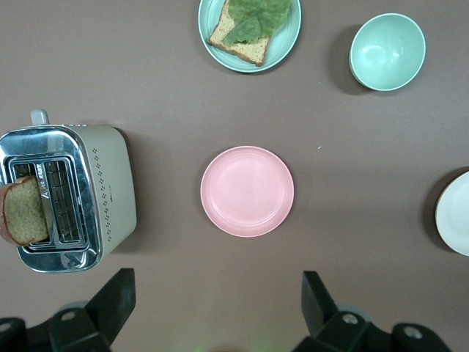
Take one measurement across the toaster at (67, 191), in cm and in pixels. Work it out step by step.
True span ≈ 25.4 cm
Edge pixels: (59, 124), (78, 270)
Span in pixels = √((78 - 59)² + (270 - 124)²) = 147 px
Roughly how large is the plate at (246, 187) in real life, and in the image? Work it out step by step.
True span ≈ 19.9 cm
Edge pixels: (201, 191), (293, 191)
Span in pixels = 293 - 201 = 92 px
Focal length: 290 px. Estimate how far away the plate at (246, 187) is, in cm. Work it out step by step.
Depth = focal length · true span / span in pixels = 290 · 19.9 / 92 = 62.7 cm
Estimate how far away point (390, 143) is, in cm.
59.3
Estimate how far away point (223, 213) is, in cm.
63.6
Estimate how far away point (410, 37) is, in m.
0.525
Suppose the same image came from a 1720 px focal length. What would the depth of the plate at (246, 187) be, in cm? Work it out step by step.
Depth = focal length · true span / span in pixels = 1720 · 19.9 / 92 = 372.0 cm
